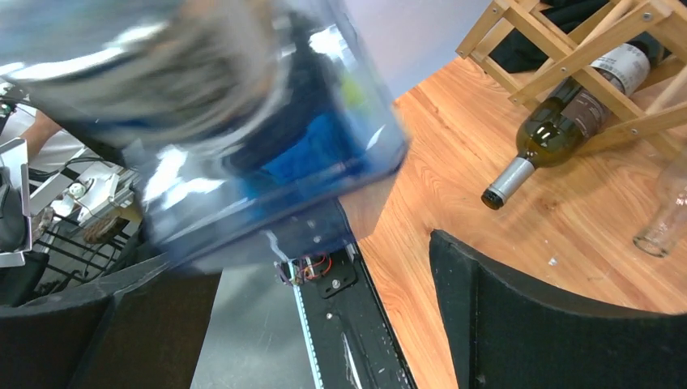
From the camera's view, to sweep the bottle located at <566, 121> away from the gripper, do you sweep to the right?
yes

Which direction, right or left, would the bottle located at <566, 121> travel in this view if relocated to the gripper's other side?
left

